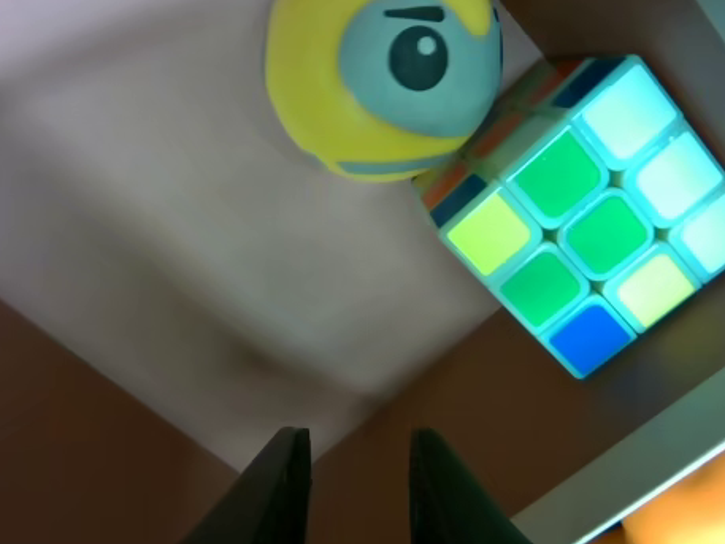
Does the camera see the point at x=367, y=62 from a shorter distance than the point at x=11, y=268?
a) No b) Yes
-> b) Yes
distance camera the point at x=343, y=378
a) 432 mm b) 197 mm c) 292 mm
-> b) 197 mm
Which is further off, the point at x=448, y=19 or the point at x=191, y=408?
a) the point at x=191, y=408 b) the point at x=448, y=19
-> a) the point at x=191, y=408
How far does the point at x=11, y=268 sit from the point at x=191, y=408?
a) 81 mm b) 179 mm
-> a) 81 mm
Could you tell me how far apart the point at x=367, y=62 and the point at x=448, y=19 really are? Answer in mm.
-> 18 mm
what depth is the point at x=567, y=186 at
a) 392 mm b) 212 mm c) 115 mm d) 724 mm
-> c) 115 mm
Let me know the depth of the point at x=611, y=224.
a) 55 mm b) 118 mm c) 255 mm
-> b) 118 mm
